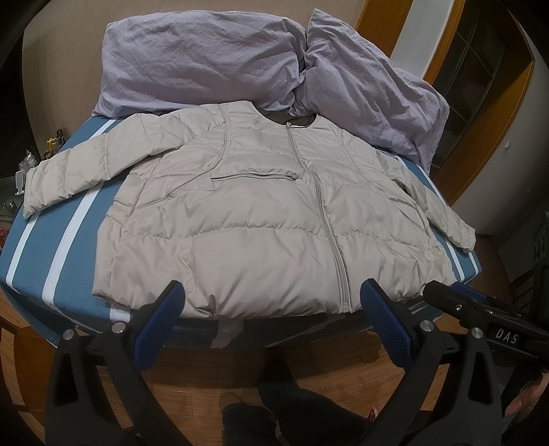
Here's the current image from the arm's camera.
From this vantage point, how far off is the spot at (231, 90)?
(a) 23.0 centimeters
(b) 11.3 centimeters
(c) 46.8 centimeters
c
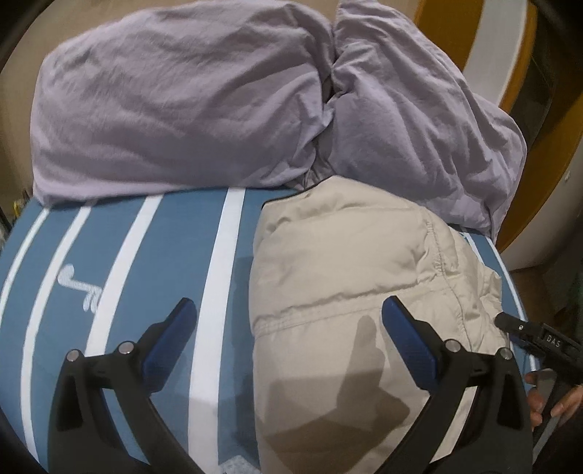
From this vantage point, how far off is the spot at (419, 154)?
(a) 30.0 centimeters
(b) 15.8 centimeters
a
